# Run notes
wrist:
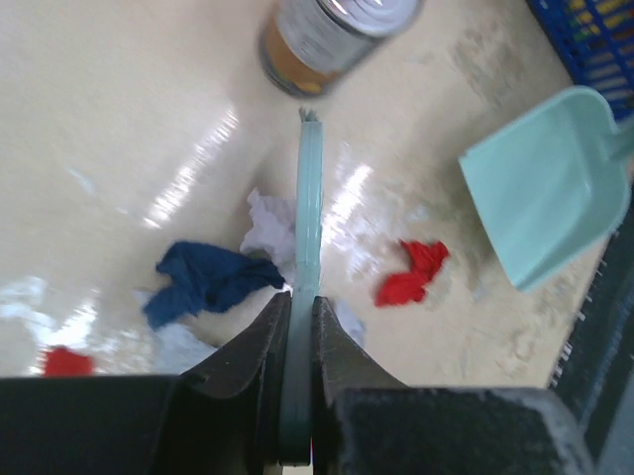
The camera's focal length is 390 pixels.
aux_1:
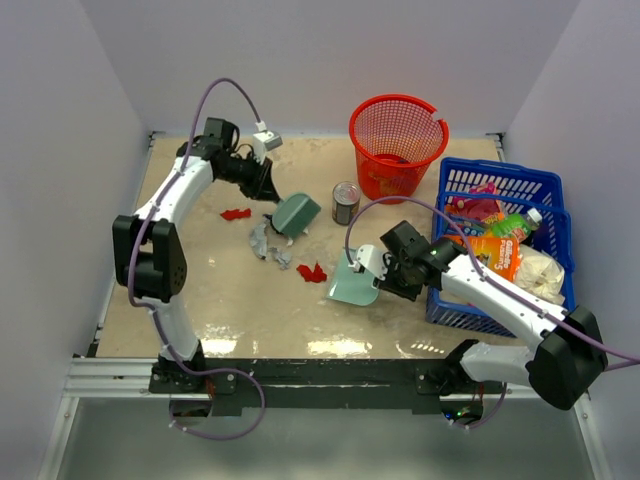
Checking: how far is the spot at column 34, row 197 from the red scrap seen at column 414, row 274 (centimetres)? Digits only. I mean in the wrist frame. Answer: 28.7
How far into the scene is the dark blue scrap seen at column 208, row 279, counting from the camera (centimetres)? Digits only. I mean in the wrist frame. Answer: 26.9
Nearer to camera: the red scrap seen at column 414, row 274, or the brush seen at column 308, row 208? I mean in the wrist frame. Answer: brush
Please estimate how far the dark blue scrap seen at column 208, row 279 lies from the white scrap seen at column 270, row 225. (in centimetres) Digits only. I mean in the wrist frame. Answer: 5.8
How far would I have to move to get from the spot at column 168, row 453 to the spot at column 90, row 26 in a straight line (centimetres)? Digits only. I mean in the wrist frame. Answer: 30.3
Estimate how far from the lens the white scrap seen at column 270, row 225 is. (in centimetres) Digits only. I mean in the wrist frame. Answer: 27.9
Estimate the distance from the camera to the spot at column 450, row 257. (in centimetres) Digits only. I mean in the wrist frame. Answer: 36.5
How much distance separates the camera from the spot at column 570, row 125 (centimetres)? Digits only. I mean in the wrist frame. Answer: 33.3
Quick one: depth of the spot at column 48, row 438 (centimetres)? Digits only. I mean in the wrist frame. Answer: 3.0
